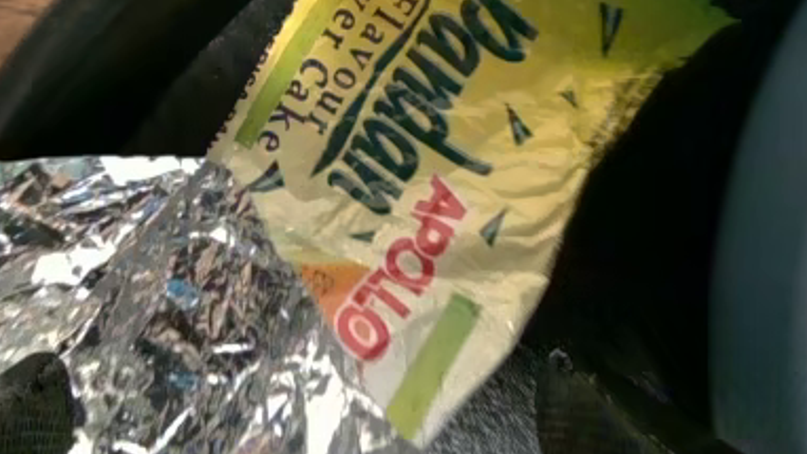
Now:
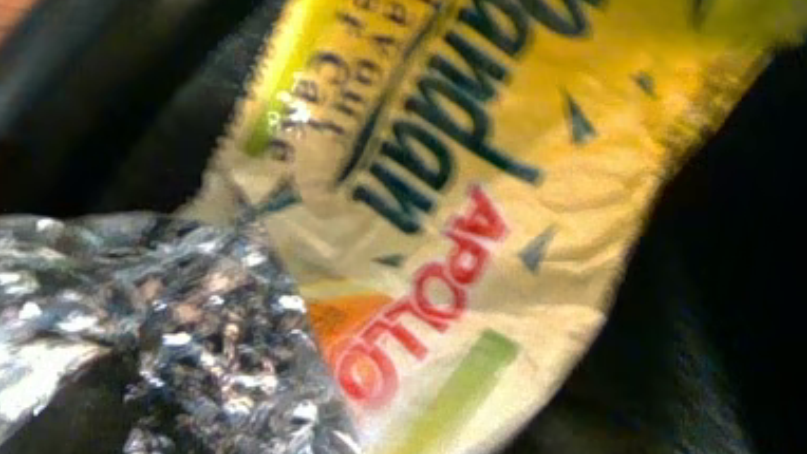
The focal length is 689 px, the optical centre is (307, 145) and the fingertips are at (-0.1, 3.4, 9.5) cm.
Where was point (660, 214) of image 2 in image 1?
[588, 197]
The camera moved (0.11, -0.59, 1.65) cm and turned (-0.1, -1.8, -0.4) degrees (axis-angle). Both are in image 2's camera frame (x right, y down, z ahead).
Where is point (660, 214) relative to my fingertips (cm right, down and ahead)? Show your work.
Match in image 1: (588, 197)
Lens distortion: small
Without the rotation = (588, 197) rotated by (0.1, 1.8, 0.4) degrees = (613, 199)
Parallax in x = 613 - 660 = -47 px
Pixels from centre = 613 - 307 = 306 px
Depth = (focal length · move right - pixels from centre · move ahead) / parallax = (689 · 0.11 - 306 · 1.65) / (-47) = (75.79 - 504.9) / (-47) = -429.11 / (-47) = 9.1 cm
Right of the camera = (x - centre x) · depth / focal length = (660 - 307) · 9.1 / 689 = 4.7 cm
Down from the camera = (y - centre y) · depth / focal length = (214 - 145) · 9.1 / 689 = 0.9 cm
Offset = (right, down, depth) - fingertips = (4.7, 0.9, 9.1) - (-0.1, 3.4, 9.5) = (4.8, -2.5, -0.4) cm
If I closed now, would that point be between the fingertips? no
